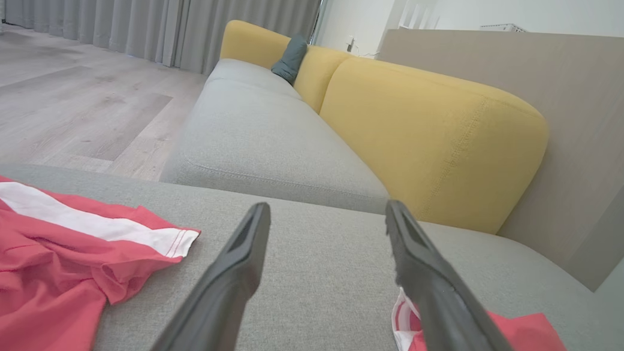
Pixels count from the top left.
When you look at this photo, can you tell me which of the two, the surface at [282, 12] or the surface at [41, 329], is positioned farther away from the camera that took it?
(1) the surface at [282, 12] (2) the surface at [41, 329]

1

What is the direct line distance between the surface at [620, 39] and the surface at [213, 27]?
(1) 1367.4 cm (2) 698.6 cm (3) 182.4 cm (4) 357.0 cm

4

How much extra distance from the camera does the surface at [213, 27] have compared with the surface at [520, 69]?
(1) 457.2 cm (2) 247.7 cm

2

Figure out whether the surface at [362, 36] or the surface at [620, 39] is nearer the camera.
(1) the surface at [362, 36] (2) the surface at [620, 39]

2

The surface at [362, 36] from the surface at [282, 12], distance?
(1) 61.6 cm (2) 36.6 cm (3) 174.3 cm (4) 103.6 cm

3

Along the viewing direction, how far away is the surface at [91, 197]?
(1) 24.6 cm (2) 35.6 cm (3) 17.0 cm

2

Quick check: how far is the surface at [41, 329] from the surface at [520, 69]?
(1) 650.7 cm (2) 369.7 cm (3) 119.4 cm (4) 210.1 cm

3

